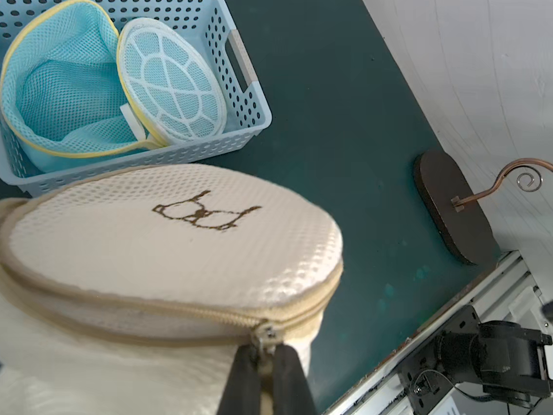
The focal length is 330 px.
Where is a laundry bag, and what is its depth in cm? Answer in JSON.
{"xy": [63, 96], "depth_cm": 38.8}
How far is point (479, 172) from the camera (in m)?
0.696
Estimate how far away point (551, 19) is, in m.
0.546
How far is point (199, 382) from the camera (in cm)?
10.5
